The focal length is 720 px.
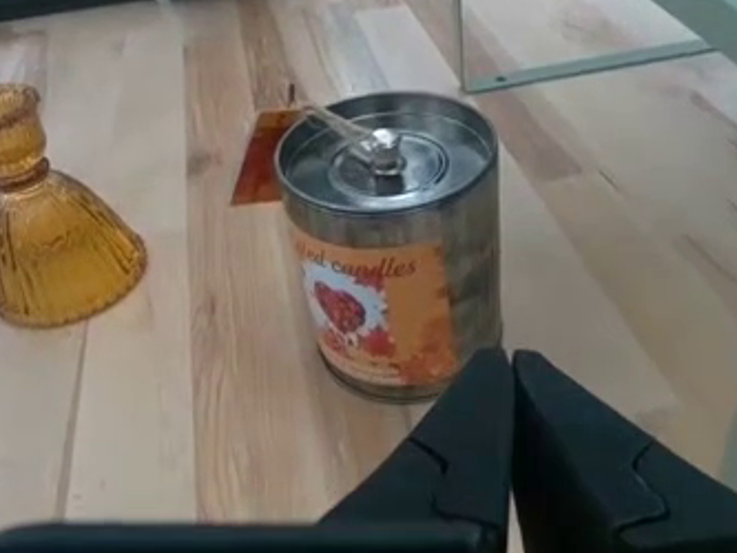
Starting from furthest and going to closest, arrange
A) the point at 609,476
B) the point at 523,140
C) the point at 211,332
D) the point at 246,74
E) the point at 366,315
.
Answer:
the point at 246,74
the point at 523,140
the point at 211,332
the point at 366,315
the point at 609,476

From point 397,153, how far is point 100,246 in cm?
16.0

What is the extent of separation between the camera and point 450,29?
0.52m

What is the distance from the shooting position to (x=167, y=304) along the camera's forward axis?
33.0cm

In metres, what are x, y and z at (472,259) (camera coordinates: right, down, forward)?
(0.035, -0.005, 0.238)

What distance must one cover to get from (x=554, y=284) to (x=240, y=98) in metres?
0.26

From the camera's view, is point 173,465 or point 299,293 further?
point 299,293

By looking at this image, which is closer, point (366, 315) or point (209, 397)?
point (366, 315)

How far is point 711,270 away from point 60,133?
383 mm

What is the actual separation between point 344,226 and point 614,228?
16.4cm

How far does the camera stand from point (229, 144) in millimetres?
429

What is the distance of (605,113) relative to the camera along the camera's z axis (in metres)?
0.41

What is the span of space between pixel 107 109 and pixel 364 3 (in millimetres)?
219

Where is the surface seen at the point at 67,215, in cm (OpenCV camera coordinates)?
(-12.8, -2.6, 32.5)

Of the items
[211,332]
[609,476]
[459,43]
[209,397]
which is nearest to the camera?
[609,476]

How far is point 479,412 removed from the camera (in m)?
0.08

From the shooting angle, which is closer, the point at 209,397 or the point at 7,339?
the point at 209,397

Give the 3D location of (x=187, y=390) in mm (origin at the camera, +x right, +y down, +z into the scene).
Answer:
(-69, 44, 289)

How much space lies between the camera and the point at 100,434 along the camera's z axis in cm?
27.8

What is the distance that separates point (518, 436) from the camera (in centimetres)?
8.4

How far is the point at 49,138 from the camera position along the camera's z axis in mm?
459

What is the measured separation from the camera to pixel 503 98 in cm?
43.4

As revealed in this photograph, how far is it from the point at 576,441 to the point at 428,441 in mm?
15
